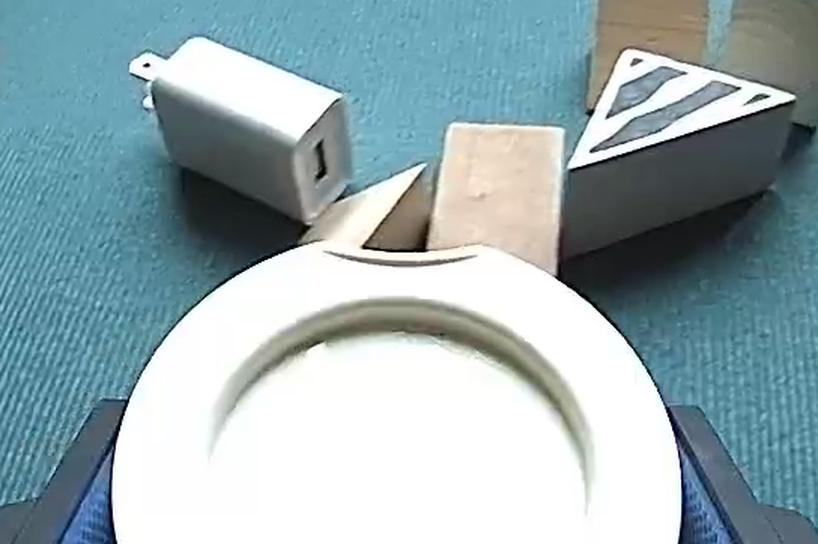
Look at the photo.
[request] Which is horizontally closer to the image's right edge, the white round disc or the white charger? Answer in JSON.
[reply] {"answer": "the white round disc"}
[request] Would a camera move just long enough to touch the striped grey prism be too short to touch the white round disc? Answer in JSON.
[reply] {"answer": "no"}
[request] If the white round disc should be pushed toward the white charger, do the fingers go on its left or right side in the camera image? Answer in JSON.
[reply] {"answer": "right"}
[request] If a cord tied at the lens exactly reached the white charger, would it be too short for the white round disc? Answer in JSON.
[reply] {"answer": "no"}
